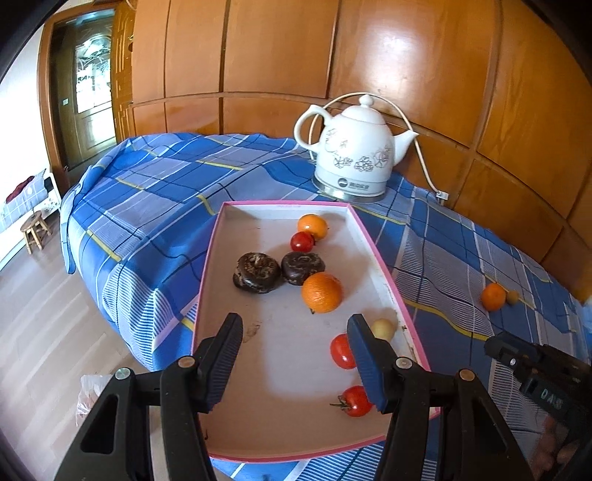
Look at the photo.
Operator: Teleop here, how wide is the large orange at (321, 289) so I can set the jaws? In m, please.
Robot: I'd estimate 0.037 metres.
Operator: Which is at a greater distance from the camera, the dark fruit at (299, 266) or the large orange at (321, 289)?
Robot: The dark fruit is the more distant one.
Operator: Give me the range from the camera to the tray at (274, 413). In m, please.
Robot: Estimated at 0.146 metres.
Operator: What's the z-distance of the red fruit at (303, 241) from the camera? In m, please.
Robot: Its depth is about 0.268 metres.
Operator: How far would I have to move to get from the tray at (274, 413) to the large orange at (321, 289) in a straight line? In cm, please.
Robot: roughly 11.3 centimetres
